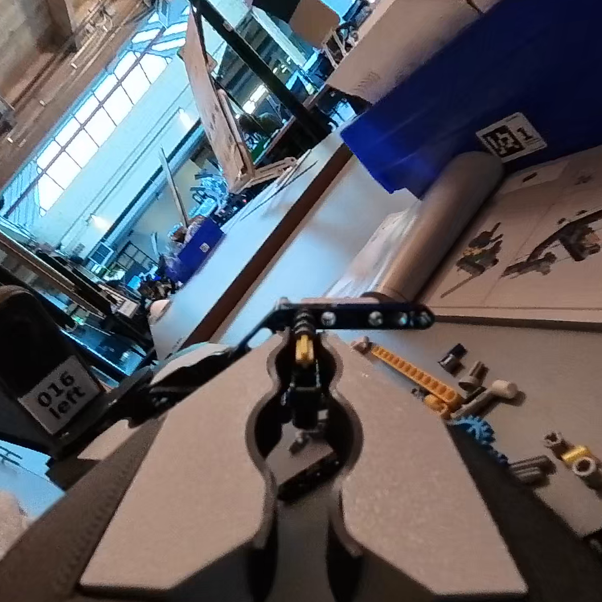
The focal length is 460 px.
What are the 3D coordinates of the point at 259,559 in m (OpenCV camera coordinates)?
(-0.007, 0.041, 0.066)

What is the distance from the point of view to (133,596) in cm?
5.7

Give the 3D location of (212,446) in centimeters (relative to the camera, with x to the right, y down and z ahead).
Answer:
(-1.7, 2.9, 8.4)

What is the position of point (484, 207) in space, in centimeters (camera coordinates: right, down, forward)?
(13.0, -6.1, 34.0)

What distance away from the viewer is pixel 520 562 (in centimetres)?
6.2

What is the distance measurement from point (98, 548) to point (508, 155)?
0.346m

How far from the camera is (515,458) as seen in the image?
0.172 meters

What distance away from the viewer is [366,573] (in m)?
0.064

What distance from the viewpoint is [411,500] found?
0.072 meters

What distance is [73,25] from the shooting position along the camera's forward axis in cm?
548.5

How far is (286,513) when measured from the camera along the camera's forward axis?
10.57 inches

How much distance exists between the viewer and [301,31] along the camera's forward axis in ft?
9.646

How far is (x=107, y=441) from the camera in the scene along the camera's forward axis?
0.681 ft
